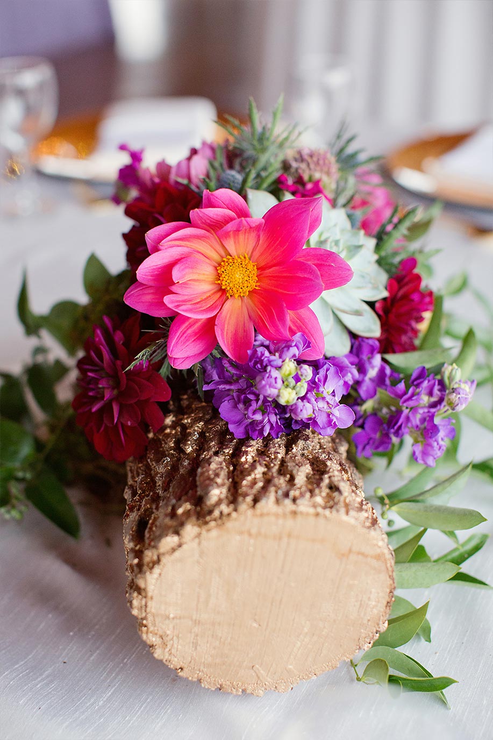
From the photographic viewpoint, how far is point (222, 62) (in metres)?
3.52

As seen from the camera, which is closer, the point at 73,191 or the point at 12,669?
the point at 12,669

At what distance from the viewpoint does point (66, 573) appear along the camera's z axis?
22.1 inches

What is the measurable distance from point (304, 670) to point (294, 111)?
1.02 meters

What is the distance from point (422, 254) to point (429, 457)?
23cm

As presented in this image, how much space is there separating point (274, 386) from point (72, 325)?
335 mm

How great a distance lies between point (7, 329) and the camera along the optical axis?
0.93m

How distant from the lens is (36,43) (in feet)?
9.21

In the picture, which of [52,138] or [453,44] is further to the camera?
[453,44]

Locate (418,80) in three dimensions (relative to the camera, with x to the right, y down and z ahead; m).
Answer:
(0.66, -1.11, 2.45)

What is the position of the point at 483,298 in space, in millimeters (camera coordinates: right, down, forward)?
(298, -90, 802)

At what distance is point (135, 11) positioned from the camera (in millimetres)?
3881

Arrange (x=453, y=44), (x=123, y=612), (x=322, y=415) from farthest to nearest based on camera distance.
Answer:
(x=453, y=44), (x=123, y=612), (x=322, y=415)

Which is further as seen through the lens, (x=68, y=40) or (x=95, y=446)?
(x=68, y=40)

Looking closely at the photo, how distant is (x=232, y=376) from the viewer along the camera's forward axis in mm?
451

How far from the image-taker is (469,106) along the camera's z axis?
2.43 meters

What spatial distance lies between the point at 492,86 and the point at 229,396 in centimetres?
239

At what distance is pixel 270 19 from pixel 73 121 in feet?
6.26

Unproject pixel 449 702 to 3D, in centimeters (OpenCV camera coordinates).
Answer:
(14, 24, 45)

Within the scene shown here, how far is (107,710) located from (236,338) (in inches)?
10.9

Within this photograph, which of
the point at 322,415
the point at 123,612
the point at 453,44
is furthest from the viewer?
the point at 453,44

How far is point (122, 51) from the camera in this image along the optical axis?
141 inches

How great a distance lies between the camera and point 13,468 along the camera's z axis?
619mm
